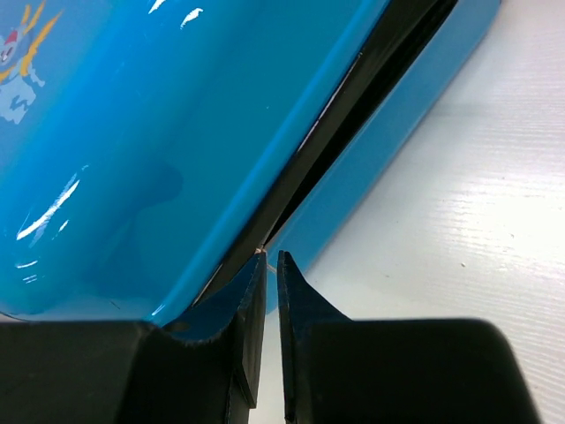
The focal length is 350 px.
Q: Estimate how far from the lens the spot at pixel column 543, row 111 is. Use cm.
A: ~26.1cm
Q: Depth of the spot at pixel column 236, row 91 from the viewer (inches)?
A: ~5.8in
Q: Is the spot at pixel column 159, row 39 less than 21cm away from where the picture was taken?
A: yes
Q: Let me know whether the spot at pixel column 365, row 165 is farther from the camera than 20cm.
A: yes
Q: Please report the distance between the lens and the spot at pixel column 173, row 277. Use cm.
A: ~16.6cm
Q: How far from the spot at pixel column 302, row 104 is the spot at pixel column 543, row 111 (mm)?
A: ~210mm
